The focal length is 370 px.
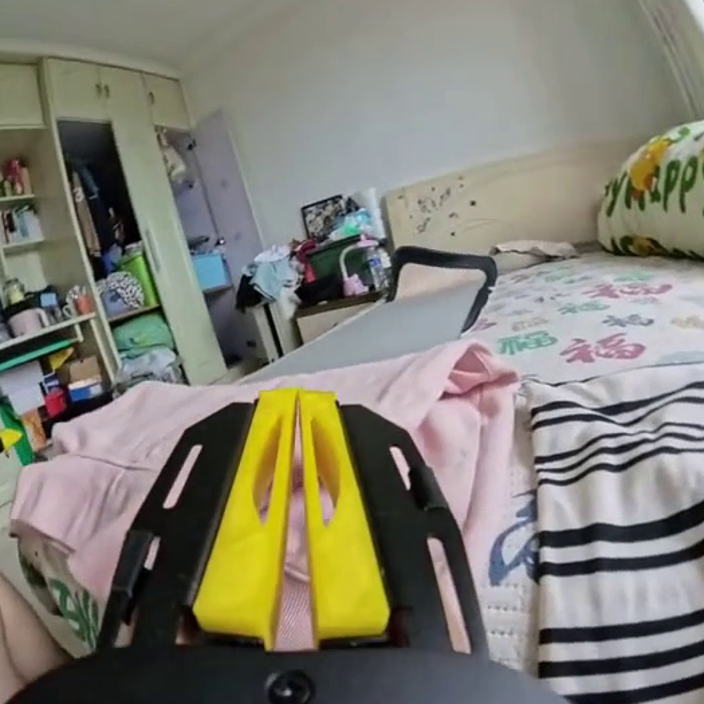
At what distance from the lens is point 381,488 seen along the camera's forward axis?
82 millimetres

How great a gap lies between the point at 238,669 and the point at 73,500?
456 millimetres

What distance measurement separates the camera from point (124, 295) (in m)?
2.189

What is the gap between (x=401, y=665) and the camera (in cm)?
4.3

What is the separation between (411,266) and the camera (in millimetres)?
1813

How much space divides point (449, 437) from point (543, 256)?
1.738m

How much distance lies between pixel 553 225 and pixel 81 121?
303.0cm

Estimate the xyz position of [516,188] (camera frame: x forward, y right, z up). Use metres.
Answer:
(1.986, 0.958, 0.940)

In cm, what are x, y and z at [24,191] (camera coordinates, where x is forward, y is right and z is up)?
(187.3, -221.1, 121.9)

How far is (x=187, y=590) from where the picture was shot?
0.054 m

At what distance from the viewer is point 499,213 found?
2.065 metres

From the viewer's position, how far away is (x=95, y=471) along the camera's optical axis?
1.246ft

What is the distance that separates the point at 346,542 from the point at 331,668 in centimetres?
2.8

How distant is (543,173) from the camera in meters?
1.893

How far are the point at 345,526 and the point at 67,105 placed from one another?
3.074 meters

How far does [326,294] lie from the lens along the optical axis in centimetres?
229.5

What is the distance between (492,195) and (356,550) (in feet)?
7.763

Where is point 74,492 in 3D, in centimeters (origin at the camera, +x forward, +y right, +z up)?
(35.7, -33.7, -16.7)
